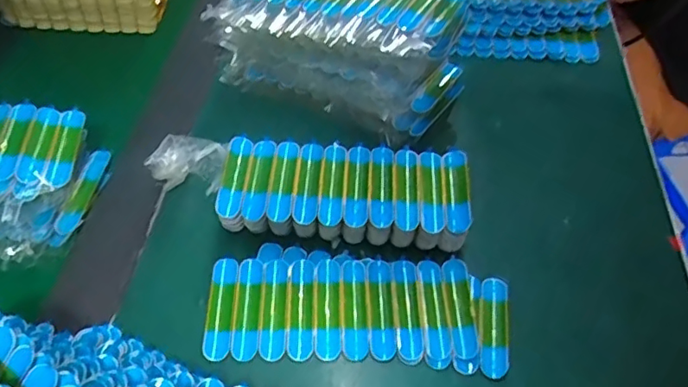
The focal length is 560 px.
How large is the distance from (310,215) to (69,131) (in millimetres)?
173

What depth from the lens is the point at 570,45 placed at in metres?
0.490

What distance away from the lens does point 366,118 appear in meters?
0.405

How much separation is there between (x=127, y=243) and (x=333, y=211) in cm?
13.5

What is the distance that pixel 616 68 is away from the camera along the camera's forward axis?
0.491 m

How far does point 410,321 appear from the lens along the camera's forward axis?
324mm

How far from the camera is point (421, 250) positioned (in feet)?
1.165

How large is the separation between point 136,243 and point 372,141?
0.584 feet

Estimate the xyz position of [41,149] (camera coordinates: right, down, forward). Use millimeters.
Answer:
(-193, -28, 357)

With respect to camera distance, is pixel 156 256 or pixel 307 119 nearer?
pixel 156 256

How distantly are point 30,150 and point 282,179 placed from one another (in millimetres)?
162

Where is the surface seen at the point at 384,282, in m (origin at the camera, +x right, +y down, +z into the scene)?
(0.024, 0.054, 0.339)

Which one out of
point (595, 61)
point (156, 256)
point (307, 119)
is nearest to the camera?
point (156, 256)

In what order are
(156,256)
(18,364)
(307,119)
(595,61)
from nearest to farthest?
(18,364) < (156,256) < (307,119) < (595,61)

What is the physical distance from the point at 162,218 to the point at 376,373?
17.1 centimetres

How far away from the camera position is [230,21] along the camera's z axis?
399 millimetres

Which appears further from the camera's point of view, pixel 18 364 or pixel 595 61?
pixel 595 61

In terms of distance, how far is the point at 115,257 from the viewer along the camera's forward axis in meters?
0.353

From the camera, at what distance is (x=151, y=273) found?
13.64 inches

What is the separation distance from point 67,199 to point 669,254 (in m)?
0.397

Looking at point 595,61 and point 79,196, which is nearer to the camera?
point 79,196

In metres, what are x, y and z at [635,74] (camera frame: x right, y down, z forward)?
(0.388, -0.158, 0.744)

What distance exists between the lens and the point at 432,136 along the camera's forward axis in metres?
0.438
